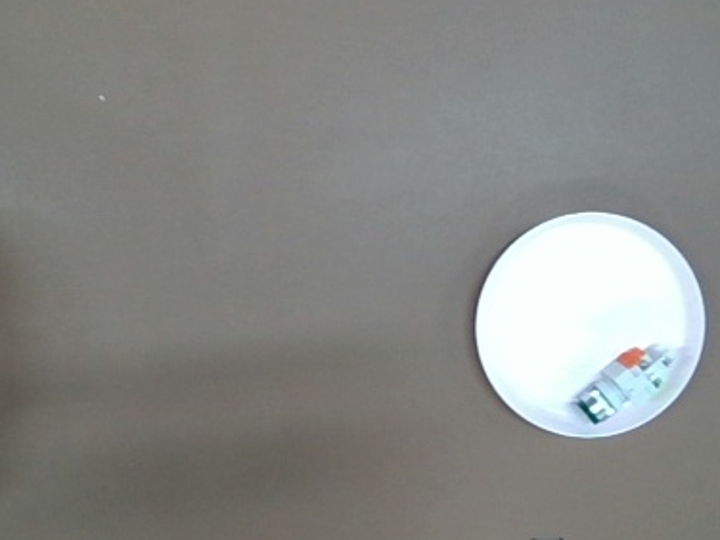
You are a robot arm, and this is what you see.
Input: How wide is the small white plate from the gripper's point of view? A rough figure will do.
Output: 19 cm
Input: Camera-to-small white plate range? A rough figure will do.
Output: 61 cm
